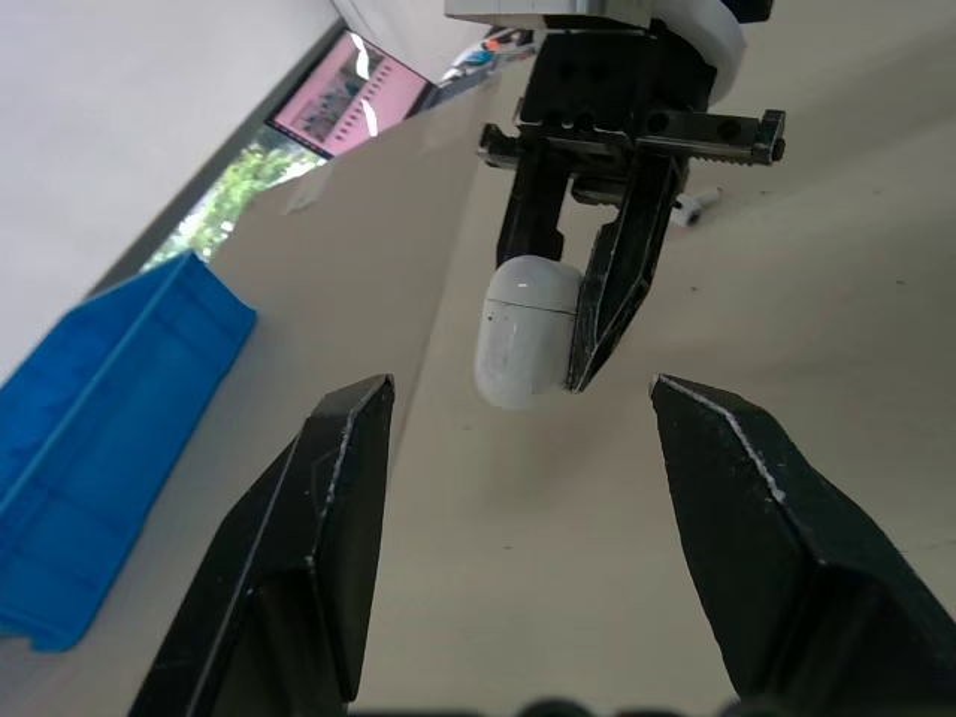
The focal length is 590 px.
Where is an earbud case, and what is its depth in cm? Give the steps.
Position in the image: (522, 327)
Opposite edges: (513, 410), (538, 256)
Span in pixels = √((538 − 513)² + (410 − 256)²) = 156 px
True span ≈ 5.0 cm
Depth = focal length × true span ÷ span in pixels = 590 × 5.0 ÷ 156 = 18.9 cm
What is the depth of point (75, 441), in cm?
38.8
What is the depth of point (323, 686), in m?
0.067
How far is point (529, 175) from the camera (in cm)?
20.8
